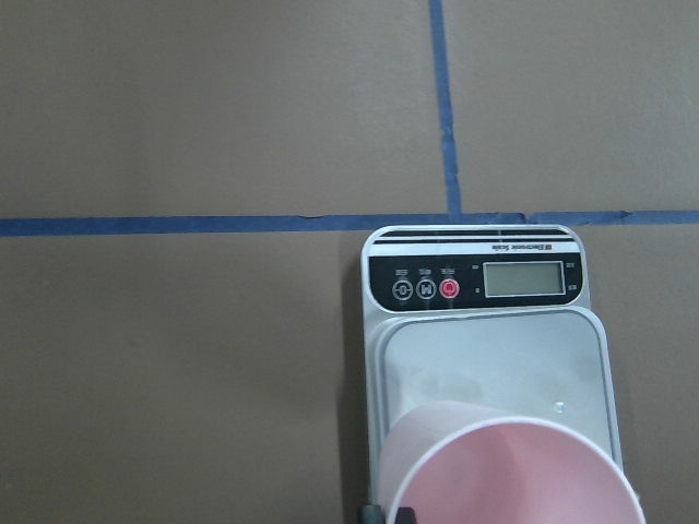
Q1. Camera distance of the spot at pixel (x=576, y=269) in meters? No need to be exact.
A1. 0.32

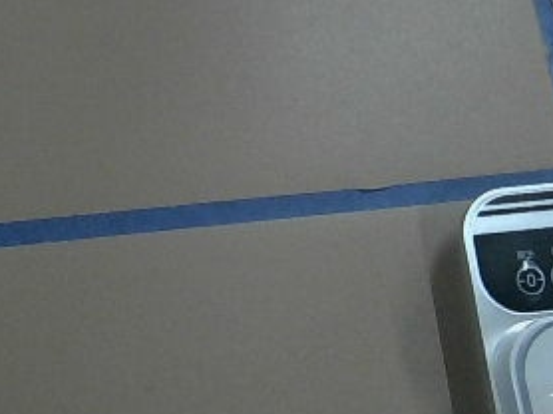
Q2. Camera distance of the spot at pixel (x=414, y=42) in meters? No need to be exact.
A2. 0.42

